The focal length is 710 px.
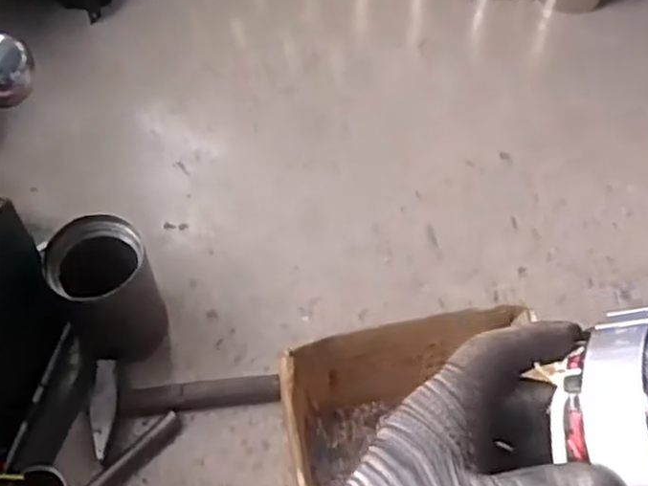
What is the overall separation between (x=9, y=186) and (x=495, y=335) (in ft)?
2.993

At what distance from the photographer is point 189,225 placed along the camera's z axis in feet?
3.402

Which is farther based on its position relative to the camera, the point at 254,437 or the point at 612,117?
the point at 612,117

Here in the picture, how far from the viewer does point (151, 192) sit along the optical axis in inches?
41.90

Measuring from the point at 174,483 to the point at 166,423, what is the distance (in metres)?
0.070

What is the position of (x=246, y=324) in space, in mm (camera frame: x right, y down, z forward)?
(-105, 108, 946)

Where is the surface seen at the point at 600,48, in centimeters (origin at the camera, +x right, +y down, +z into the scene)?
(47.6, -34.1, 128.9)

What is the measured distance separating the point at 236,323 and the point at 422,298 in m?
0.251

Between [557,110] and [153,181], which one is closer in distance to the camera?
[153,181]

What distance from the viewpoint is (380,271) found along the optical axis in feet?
3.290

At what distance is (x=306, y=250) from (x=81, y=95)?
0.487m

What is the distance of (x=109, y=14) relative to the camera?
4.205 ft

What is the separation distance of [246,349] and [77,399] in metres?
0.223

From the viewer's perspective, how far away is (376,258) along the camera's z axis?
101.6 centimetres

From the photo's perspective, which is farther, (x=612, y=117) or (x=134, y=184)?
(x=612, y=117)

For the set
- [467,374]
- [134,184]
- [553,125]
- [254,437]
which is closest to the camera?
[467,374]

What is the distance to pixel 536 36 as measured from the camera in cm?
132.8

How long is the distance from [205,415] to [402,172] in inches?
18.65

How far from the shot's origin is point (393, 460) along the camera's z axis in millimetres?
306

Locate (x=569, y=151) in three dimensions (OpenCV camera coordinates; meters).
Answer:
(0.370, -0.142, 1.134)

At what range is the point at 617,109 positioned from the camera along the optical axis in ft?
3.922

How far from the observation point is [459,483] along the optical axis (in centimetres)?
29.3

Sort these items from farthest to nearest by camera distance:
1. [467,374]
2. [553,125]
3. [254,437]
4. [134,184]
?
[553,125] > [134,184] > [254,437] > [467,374]
